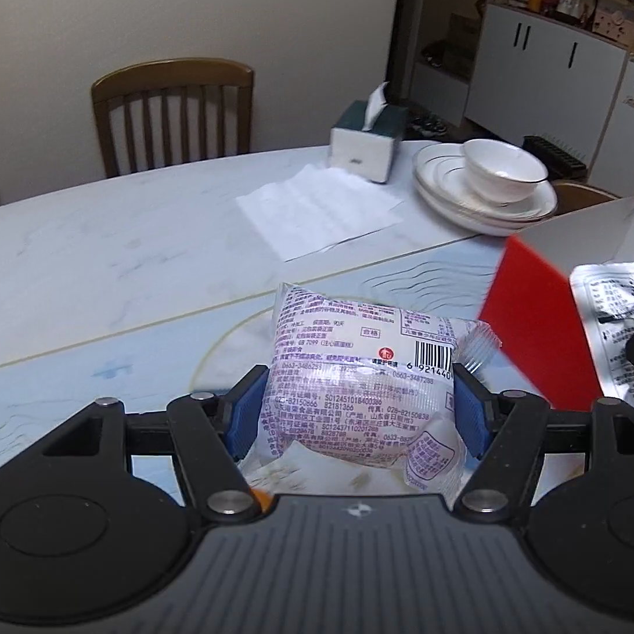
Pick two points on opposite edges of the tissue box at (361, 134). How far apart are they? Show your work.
Real size: about 8.9 cm
Edge pixels: (334, 125), (396, 147)
Size in pixels = sqrt((396 - 334)^2 + (147 - 125)^2) = 66 px
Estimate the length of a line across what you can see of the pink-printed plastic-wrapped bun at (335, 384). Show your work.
Real size: about 5.7 cm
Edge pixels: (270, 372), (453, 408)
Size in pixels = sqrt((453 - 270)^2 + (408 - 372)^2) = 187 px
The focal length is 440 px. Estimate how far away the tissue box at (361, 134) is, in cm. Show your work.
Distance = focal length * real size / size in pixels = 440 * 8.9 / 66 = 59.3 cm
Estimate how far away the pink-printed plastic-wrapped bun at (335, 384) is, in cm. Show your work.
Distance = focal length * real size / size in pixels = 440 * 5.7 / 187 = 13.4 cm
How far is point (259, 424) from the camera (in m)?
0.124
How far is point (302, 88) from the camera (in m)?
1.254
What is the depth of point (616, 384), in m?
0.196
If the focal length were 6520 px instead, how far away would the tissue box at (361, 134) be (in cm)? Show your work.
Distance = focal length * real size / size in pixels = 6520 * 8.9 / 66 = 879.2 cm
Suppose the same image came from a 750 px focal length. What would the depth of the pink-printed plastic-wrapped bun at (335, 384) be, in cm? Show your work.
Distance = focal length * real size / size in pixels = 750 * 5.7 / 187 = 22.9 cm
